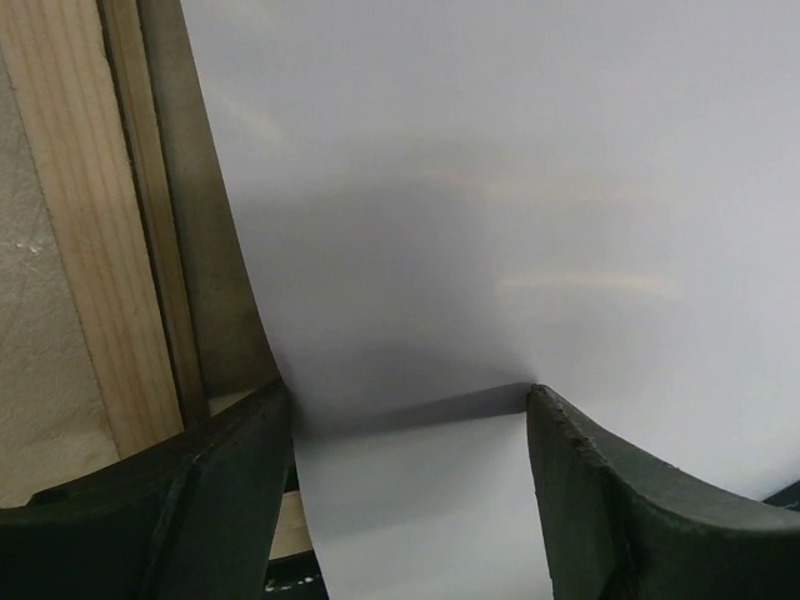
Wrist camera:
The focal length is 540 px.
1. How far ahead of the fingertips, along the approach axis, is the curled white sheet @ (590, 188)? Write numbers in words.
four centimetres
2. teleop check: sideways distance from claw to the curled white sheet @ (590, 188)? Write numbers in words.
right by five centimetres
